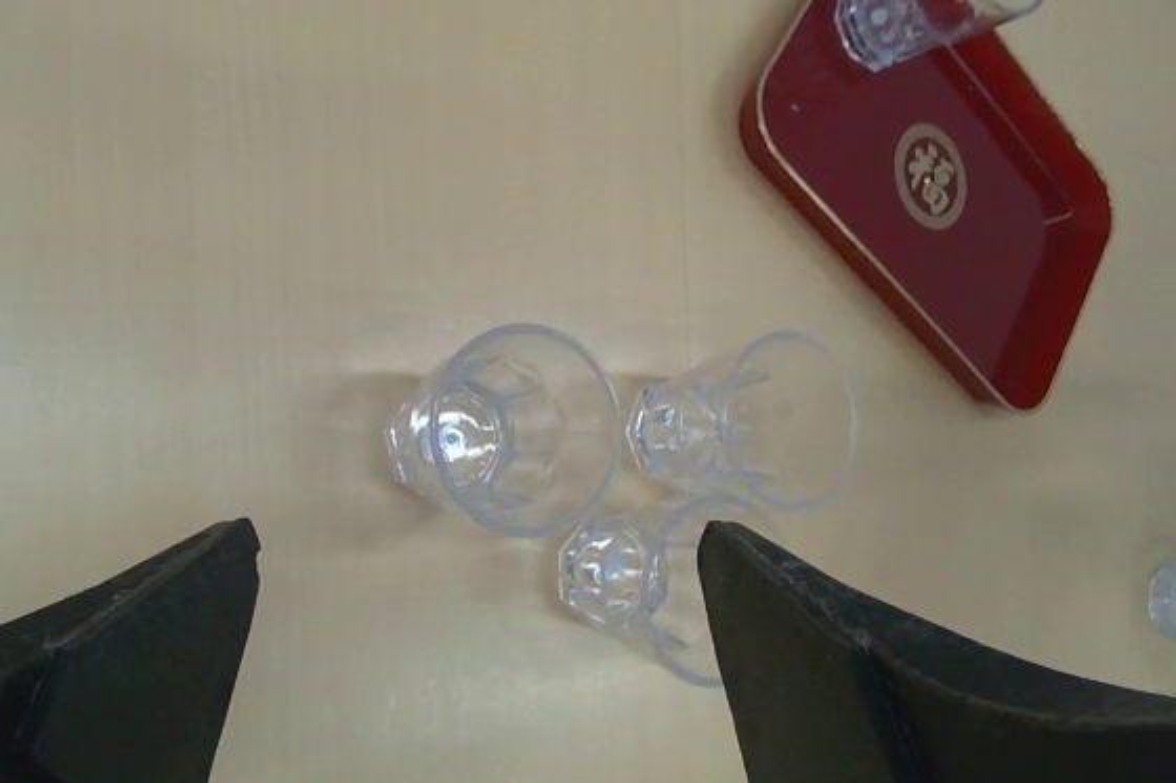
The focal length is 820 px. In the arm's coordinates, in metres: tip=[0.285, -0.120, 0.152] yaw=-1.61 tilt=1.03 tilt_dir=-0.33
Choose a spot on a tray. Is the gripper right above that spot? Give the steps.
Tray: pixel (1009, 248)
Going straight down, the gripper lands at: (307, 524)
Gap right in the picture ≈ 0.386 m
Gap up in the picture ≈ 0.149 m
Picture right, in the arm's axes = (cos(yaw), sin(yaw)) = (cos(-1.61), sin(-1.61)) = (-0.039, -0.999)
Picture up, in the arm's axes = (-sin(yaw), cos(yaw)) = (0.999, -0.039)
Move = gap right · picture right + gap up · picture up = 0.386 · (-0.039, -0.999) + 0.149 · (0.999, -0.039) = (0.134, -0.391) m
Target = tip + move = (0.285, -0.120) + (0.134, -0.391) = (0.419, -0.511) m
Length of the move = √(0.134² + (-0.391)²) = 0.413 m
Lined up (within 0.02 m)? 0.413 ≥ 0.02, so no
